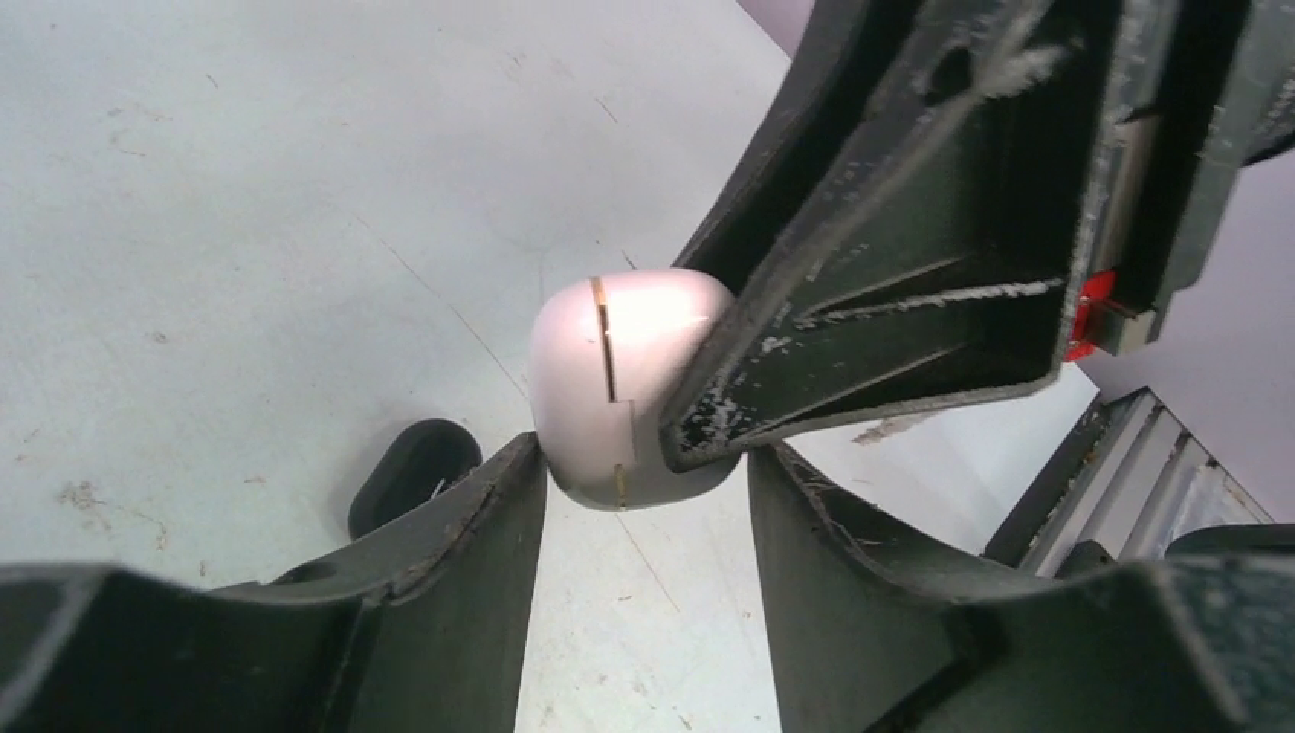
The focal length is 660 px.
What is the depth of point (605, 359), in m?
0.120
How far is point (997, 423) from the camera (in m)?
0.471
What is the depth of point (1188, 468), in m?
0.525
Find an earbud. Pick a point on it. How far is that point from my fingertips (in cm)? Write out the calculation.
Where the fingertips would meet: pixel (641, 446), depth ~ 14.9 cm
Earbud: pixel (622, 327), depth ~ 11.9 cm
Ahead = object depth - fingertip depth = 11.9 - 14.9 = -3.0 cm
Right of the fingertips ~ -0.3 cm
Down from the fingertips ~ -2.5 cm
Distance = sqrt(ahead**2 + right**2 + down**2) = sqrt((-3.0)**2 + (-0.3)**2 + (-2.5)**2) = 3.9 cm
